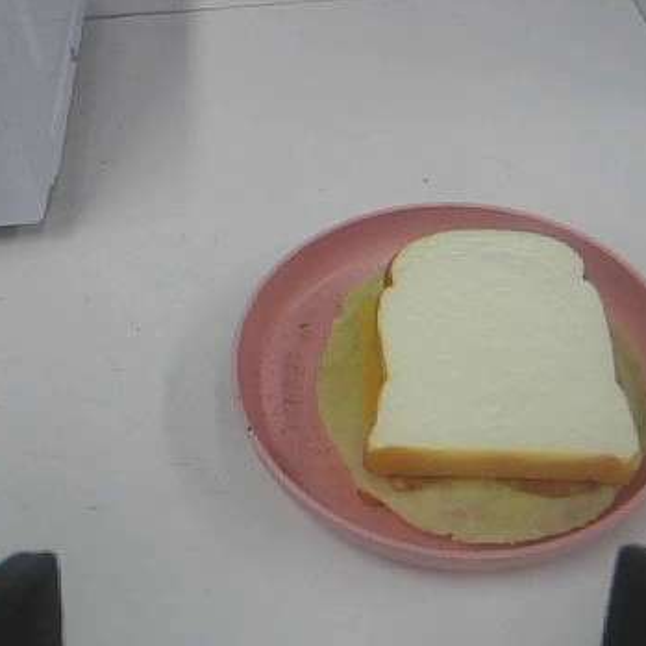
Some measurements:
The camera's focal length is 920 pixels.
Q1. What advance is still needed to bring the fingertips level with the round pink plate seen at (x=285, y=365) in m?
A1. 0.322m

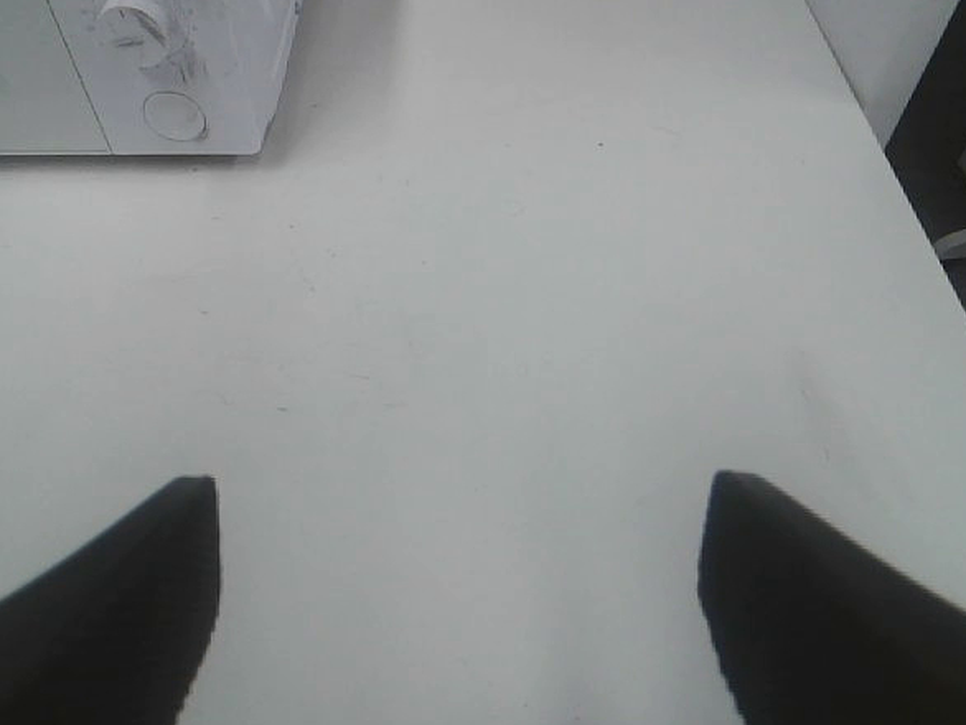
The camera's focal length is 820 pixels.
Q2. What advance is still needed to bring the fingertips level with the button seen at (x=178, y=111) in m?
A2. 0.405m

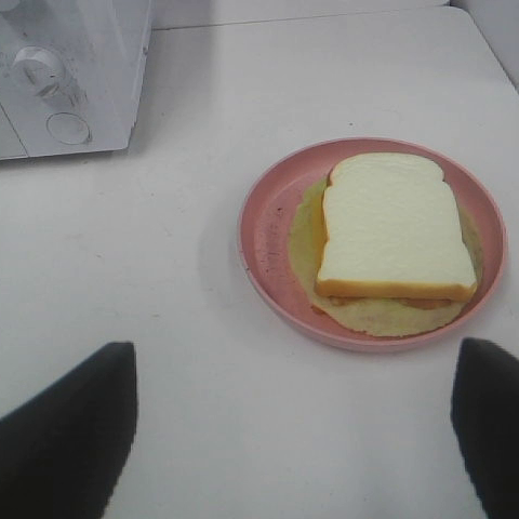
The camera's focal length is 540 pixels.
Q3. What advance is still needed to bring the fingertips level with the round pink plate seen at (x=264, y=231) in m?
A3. 0.320m

